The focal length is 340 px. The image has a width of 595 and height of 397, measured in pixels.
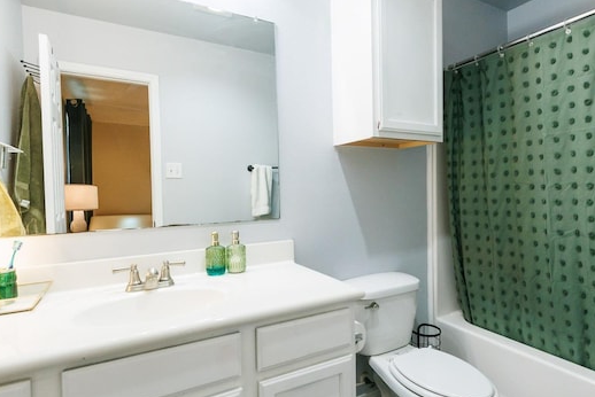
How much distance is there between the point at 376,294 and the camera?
1.55 metres

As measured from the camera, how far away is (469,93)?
1.91 meters

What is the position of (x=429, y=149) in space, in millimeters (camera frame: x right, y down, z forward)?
(788, -290, 2019)

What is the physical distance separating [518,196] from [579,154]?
0.32 metres

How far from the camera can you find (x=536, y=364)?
154 cm

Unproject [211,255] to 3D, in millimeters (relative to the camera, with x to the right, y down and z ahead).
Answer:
(-330, 222, 1352)

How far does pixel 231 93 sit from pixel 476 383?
153 centimetres

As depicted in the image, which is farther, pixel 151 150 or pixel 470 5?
pixel 470 5

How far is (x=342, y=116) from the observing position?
163 centimetres

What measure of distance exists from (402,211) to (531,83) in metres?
0.88

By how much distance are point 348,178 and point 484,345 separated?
115 cm

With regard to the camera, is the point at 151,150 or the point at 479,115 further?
the point at 479,115

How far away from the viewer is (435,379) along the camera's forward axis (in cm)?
131

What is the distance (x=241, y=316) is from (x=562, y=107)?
63.6 inches

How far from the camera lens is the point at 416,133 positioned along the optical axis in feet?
5.06

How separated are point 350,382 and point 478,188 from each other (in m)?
1.30

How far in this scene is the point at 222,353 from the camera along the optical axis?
0.90 metres

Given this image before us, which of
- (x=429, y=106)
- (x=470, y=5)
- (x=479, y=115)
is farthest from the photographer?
(x=470, y=5)

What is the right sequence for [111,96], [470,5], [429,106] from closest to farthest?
1. [111,96]
2. [429,106]
3. [470,5]

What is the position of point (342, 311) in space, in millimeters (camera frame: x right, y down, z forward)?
(147, 361, 1082)

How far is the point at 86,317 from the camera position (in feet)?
3.40

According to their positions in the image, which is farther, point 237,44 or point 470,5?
point 470,5

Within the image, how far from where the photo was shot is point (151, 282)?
1.21 meters
